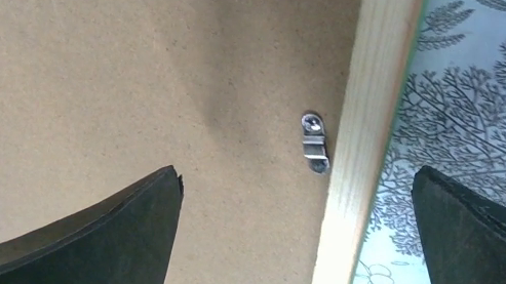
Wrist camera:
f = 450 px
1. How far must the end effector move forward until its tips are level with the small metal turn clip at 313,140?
Still 1.5 cm.
